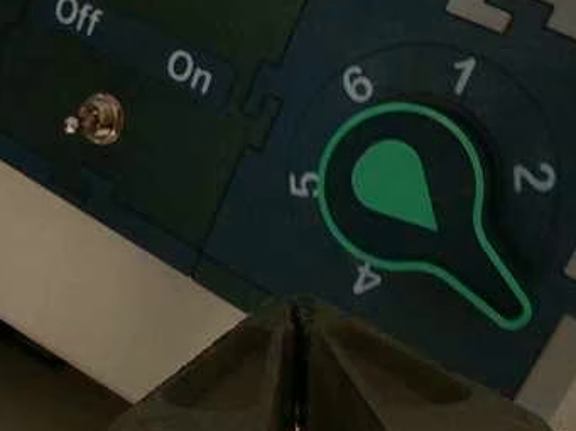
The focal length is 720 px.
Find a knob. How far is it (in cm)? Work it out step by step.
Pixel: (397, 186)
Opposite edges: (410, 271), (472, 138)
Apparent size = sqrt((472 - 410)^2 + (271 - 138)^2) = 147 px
True size: about 3.6 cm
Depth = focal length * true size / apparent size = 720 * 3.6 / 147 = 17.6 cm
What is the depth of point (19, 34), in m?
0.248
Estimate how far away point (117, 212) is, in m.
0.240
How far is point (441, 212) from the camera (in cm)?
17.5
